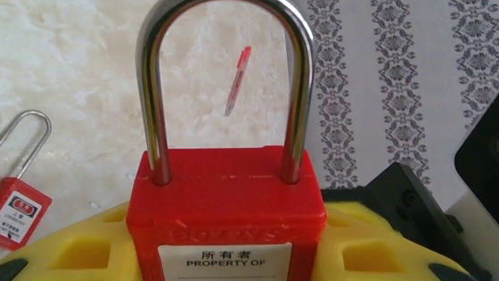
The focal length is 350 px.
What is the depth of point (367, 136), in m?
0.716
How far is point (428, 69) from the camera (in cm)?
65.7
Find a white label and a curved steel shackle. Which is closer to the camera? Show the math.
White label: pixel (206, 276), depth ≈ 7.3 cm
Curved steel shackle: pixel (37, 113), depth ≈ 30.5 cm
Compare the depths: 7.3 < 30.5
Closer: white label
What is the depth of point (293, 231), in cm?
6.7
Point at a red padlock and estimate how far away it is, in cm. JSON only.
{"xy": [225, 234], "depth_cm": 6.7}
